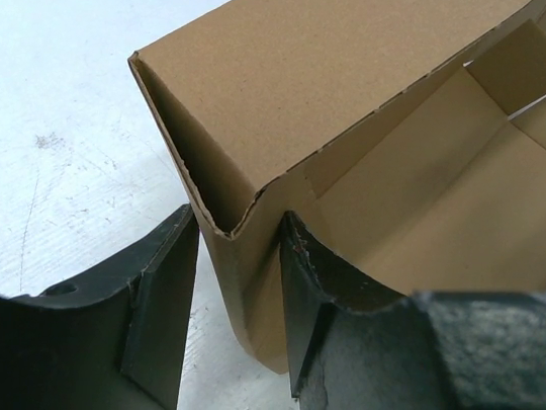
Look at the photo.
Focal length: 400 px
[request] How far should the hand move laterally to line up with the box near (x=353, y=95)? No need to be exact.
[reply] Just about 3 cm right.
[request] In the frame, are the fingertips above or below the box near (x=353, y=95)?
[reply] The fingertips appear below the box near (x=353, y=95) in the frame.
